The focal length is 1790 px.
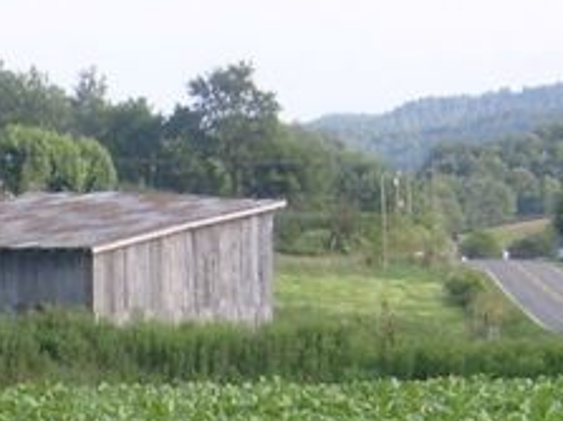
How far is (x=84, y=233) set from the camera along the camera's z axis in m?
40.5

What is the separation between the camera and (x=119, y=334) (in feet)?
107

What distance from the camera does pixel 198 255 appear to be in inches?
1688

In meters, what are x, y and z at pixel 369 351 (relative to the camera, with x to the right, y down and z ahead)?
(1.51, 2.51, 32.44)

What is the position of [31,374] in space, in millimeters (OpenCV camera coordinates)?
(-4246, 2811, 30388)

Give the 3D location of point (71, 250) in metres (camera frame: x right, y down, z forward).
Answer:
(-4.56, 0.88, 39.09)

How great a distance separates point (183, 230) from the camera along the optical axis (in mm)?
41964

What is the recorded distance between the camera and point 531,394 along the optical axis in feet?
66.0

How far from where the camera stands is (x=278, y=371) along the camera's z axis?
3179 cm

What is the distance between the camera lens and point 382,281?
75.1 meters

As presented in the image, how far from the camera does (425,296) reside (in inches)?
2722

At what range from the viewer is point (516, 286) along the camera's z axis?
80.0m
